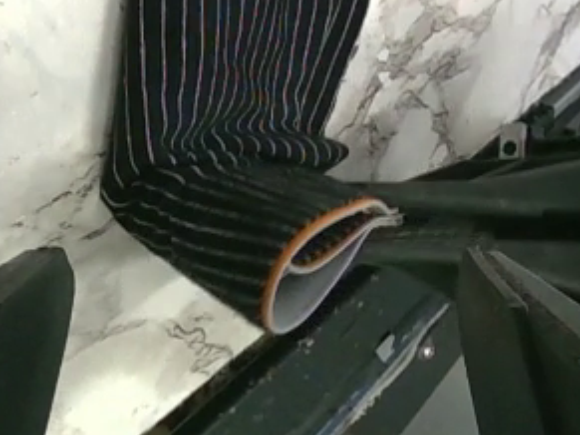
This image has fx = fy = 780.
**distance from camera to the spot at <224, 212> in centimetres? Roughly is fine. Just the number.**
19

**Estimate how far the spot at <503, 344> lies from the spot at <519, 310> in the physical scene. Answer in centimetres. Roughly is fine. Just the number.**
1

**What's the as-the-crow-flies distance from the spot at <523, 324> to the spot at <224, 212> in centimetres? Roughly is fine. Just the number.**
10

**Which sits further from the lens, the spot at <94, 278> or the spot at <523, 324>?**
spot at <94, 278>

**Estimate how far from the lens the spot at <519, 310> is. Answer in centimetres. Roughly is fine. Just the number.**
11

**Compared with the spot at <487, 20>, is the spot at <373, 14> farther from the camera?**
No.

**Please verify whether the lens is less than 7 centimeters from the spot at <503, 344>.**
No.

